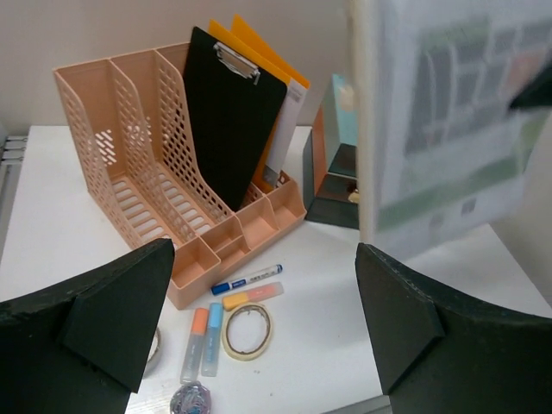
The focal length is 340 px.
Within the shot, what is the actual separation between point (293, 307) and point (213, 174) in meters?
0.302

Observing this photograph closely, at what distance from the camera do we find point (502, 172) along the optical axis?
14.61 inches

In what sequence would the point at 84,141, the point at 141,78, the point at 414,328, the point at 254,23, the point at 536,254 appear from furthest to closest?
the point at 536,254, the point at 254,23, the point at 141,78, the point at 84,141, the point at 414,328

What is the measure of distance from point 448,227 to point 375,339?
0.324m

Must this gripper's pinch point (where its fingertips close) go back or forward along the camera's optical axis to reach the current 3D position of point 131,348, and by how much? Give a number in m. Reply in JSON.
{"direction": "back", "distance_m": 0.040}

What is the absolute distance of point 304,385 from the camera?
0.556 meters

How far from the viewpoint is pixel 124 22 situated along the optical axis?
25.22 inches

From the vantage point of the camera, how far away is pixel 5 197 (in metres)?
0.651

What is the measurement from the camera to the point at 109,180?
529 mm

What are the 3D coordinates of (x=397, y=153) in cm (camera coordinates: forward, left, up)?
(29.8, -10.7, 5.0)

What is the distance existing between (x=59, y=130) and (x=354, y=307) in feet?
2.474

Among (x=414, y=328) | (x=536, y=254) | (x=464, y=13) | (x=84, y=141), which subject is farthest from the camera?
(x=536, y=254)

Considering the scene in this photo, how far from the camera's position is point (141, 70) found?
0.575 metres

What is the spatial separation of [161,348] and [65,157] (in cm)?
46.9

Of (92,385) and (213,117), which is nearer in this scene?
(92,385)

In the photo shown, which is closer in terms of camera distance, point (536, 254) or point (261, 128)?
point (261, 128)

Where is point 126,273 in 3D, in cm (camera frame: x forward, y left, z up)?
(10.5, 4.6, -2.0)

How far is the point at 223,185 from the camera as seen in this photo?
0.670 metres

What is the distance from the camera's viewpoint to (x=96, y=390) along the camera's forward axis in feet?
0.291

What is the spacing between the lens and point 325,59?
0.827 metres

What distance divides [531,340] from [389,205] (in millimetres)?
295

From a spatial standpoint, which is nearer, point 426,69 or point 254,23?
point 426,69

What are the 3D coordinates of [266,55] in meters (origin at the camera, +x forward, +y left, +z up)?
(0.564, 0.017, 0.259)

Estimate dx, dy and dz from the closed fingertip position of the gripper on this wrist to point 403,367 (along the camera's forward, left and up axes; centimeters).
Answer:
(-5.6, -4.1, -2.7)

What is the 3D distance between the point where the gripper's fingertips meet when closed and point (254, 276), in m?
0.507

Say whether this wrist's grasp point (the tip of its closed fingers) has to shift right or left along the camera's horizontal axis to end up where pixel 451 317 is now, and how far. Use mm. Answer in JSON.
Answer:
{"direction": "right", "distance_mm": 42}

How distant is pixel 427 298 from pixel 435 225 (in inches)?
13.05
